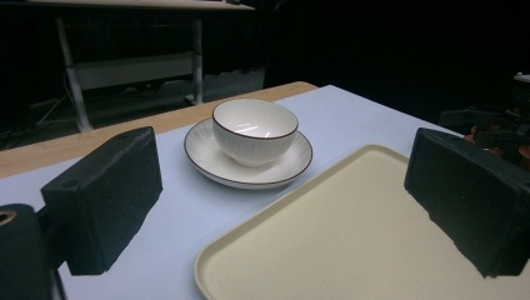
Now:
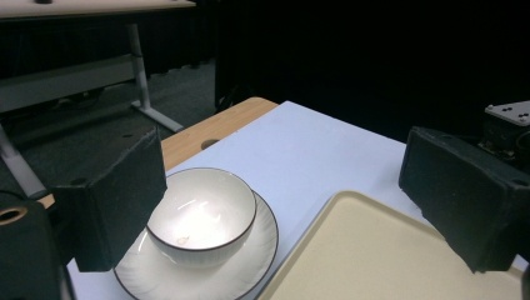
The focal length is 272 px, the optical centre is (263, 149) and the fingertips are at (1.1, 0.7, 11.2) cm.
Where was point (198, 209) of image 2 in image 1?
[250, 130]
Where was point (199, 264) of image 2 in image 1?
[250, 154]
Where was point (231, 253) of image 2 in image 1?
[275, 153]
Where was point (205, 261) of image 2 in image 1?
[255, 151]
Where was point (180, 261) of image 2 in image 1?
[237, 146]
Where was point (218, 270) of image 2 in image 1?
[266, 170]
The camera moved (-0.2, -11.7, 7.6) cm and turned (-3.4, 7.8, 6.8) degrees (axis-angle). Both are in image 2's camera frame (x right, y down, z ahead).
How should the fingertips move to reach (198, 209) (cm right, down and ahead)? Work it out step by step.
Same point in image 1: (250, 130)
Lens distortion: small
Corrected for the turn = (250, 130) rotated by (3.4, -7.8, -6.8) degrees = (209, 117)
Disparity in y = 117 - 209 = -92 px
Pixels from centre = 117 - 149 = -32 px
Depth = (focal length * move down - pixels from centre * move ahead) / disparity = (272 * (-11.7) - (-32) * 7.6) / (-92) = (-3182.4 - (-243.2)) / (-92) = -2939.2 / (-92) = 31.9 cm
Right of the camera: about -7.8 cm
Down from the camera: about 7.1 cm
Offset = (right, down, depth) - fingertips = (-7.8, 7.1, 31.9) - (1.1, 0.7, 11.2) = (-8.9, 6.4, 20.7) cm
Between the fingers? no
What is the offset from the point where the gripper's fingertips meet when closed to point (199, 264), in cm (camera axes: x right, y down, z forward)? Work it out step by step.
Same point in image 1: (250, 154)
Lens distortion: small
Corrected for the turn = (250, 154) rotated by (3.4, -7.8, -6.8) degrees = (212, 142)
Disparity in y = 142 - 264 = -122 px
Pixels from centre = 142 - 149 = -7 px
Depth = (focal length * move down - pixels from centre * move ahead) / disparity = (272 * (-11.7) - (-7) * 7.6) / (-122) = (-3182.4 - (-53.2)) / (-122) = -3129.2 / (-122) = 25.6 cm
Right of the camera = (x - centre x) * depth / focal length = (199 - 263) * 25.6 / 272 = -6.0 cm
Down from the camera = (y - centre y) * depth / focal length = (264 - 149) * 25.6 / 272 = 10.8 cm
Offset = (right, down, depth) - fingertips = (-6.0, 10.8, 25.6) - (1.1, 0.7, 11.2) = (-7.1, 10.1, 14.4) cm
Between the fingers? no
